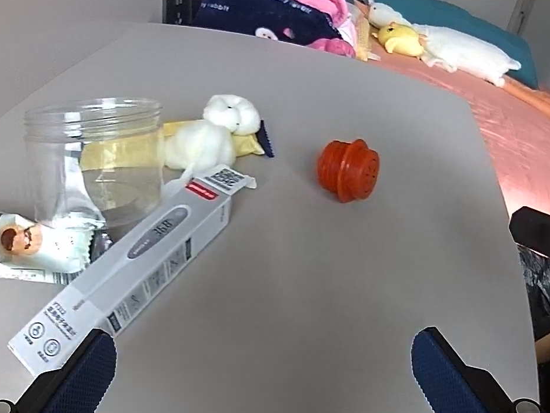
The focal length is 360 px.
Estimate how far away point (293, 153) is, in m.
0.281
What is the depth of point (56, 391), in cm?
7.2
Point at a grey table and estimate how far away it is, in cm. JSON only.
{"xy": [264, 336], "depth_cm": 18.1}
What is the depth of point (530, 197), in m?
0.816
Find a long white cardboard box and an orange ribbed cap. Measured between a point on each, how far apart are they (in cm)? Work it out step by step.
Long white cardboard box: at (140, 271), depth ≈ 16.5 cm
Orange ribbed cap: at (348, 171), depth ≈ 22.6 cm
Difference across the image ≈ 12.7 cm
Depth difference = 22.6 − 16.5 = 6.1 cm
Distance = √(difference across the image² + depth difference²) = √(12.7² + 6.1²) = 14.1 cm
